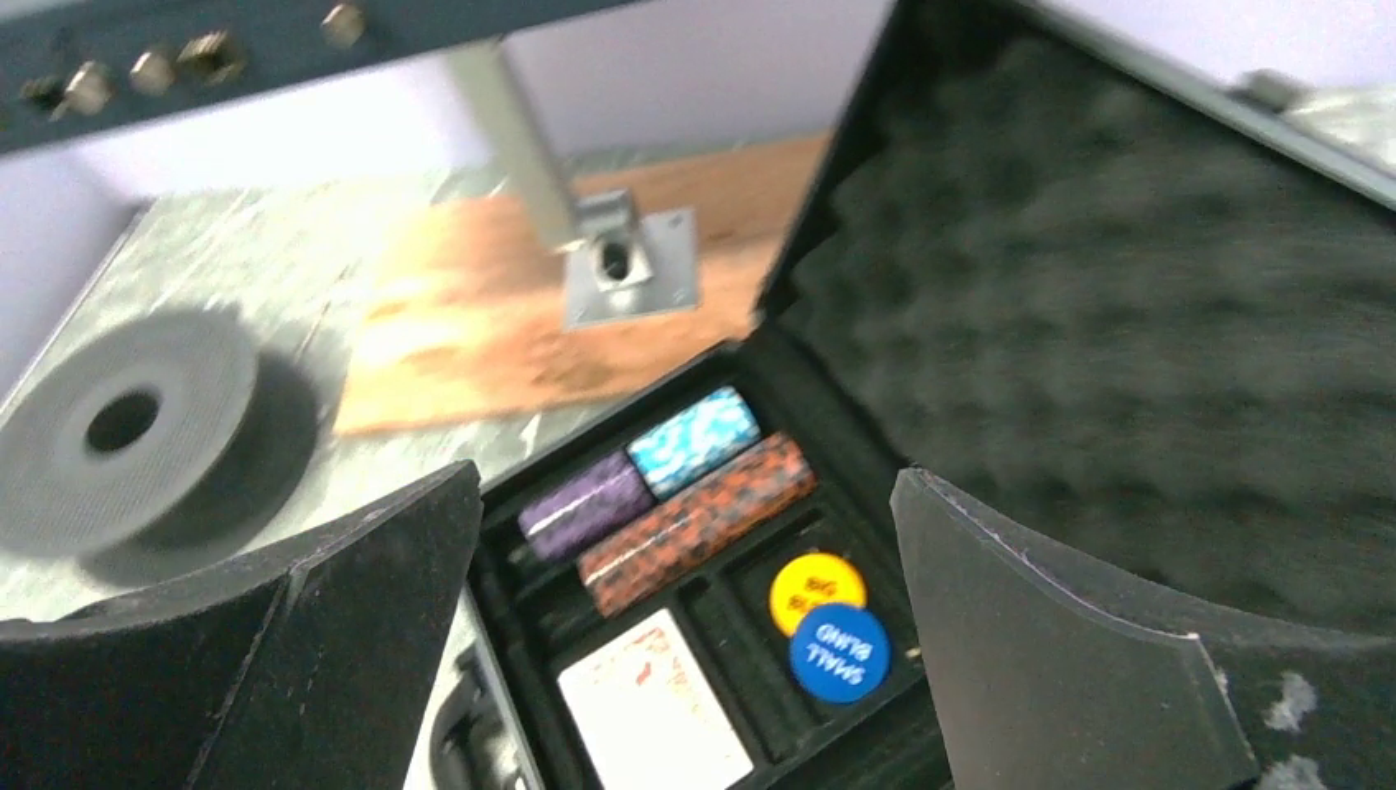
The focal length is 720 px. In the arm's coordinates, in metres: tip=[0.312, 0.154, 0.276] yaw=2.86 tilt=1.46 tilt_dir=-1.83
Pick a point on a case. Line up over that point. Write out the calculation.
Case: pixel (840, 369)
Where the gripper would land: (811, 705)
Gap right in the image ~ 0.033 m
Gap up in the image ~ 0.165 m
Image right, in the arm's axes = (cos(yaw), sin(yaw)) = (cos(2.86), sin(2.86)) = (-0.961, 0.278)
Image up, in the arm's axes = (-sin(yaw), cos(yaw)) = (-0.278, -0.961)
Move = gap right * image right + gap up * image up = 0.033 * (-0.961, 0.278) + 0.165 * (-0.278, -0.961) = (-0.078, -0.149) m
New position = tip + move = (0.312, 0.154) + (-0.078, -0.149) = (0.234, 0.005) m
Length of the move = sqrt((-0.078)**2 + (-0.149)**2) = 0.168 m
Lined up before the move (within 0.02 m)? 0.168 >= 0.02, so no
